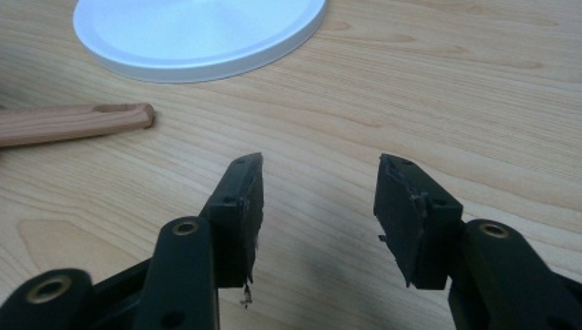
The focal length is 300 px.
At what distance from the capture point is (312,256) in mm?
130

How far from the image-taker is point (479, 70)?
0.641 feet

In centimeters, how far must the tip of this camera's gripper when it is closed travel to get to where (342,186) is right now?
4.1

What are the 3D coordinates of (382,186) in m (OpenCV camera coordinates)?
(0.031, 0.007, 0.099)

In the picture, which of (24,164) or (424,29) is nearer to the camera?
(24,164)

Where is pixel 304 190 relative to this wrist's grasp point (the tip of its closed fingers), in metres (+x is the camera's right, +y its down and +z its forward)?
(-0.002, 0.004, 0.037)

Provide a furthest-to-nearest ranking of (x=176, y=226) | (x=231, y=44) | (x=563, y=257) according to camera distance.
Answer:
(x=231, y=44) → (x=563, y=257) → (x=176, y=226)

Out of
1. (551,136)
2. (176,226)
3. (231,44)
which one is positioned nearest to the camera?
(176,226)

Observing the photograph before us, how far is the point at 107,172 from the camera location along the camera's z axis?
0.160 m

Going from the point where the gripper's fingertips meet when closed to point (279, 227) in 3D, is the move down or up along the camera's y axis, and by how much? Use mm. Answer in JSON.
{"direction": "down", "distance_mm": 20}

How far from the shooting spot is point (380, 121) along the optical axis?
0.568 ft

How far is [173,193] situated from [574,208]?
0.193 m

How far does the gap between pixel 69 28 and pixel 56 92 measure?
0.082 meters

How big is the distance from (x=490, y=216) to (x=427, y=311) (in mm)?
56

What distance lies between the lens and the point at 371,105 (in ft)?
0.593

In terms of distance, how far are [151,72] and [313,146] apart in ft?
0.392

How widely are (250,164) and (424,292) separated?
0.089 m

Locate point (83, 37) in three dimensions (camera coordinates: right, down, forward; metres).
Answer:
(-0.150, -0.093, 0.214)

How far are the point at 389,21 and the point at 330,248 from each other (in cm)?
18.8

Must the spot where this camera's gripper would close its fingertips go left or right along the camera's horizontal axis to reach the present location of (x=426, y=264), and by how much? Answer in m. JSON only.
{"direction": "right", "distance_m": 0.026}

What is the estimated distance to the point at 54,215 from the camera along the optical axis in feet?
0.480

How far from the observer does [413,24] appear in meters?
0.228

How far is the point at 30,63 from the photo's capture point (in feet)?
0.713

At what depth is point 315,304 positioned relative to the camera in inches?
4.70

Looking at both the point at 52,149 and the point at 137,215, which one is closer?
the point at 137,215

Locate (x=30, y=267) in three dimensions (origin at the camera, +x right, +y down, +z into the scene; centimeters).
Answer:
(-11.6, 4.5, 13.2)

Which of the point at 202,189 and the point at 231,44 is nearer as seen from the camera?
the point at 202,189
